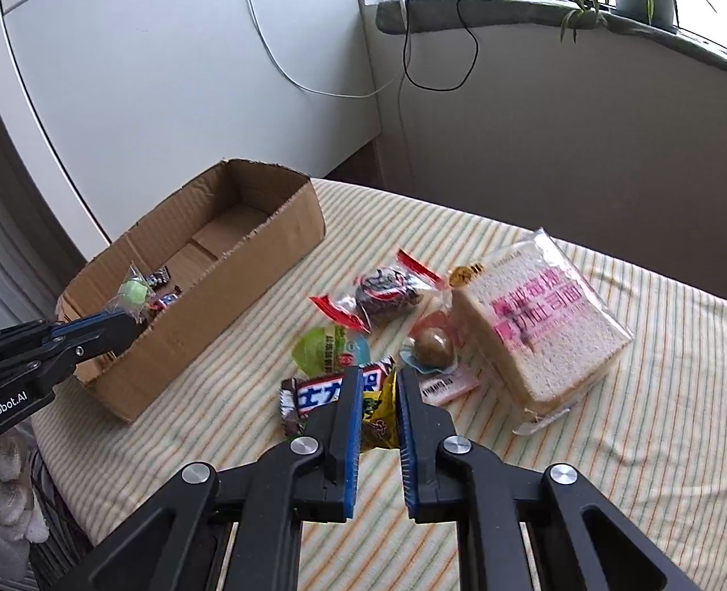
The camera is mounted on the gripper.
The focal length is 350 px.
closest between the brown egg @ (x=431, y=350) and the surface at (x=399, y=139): brown egg @ (x=431, y=350)
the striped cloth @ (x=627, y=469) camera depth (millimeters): 147
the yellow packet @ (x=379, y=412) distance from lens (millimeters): 109
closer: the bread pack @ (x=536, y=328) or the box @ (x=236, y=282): bread pack
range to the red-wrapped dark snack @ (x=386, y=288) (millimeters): 242
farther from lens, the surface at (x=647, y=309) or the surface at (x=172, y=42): surface at (x=172, y=42)
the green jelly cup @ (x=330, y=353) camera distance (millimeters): 223
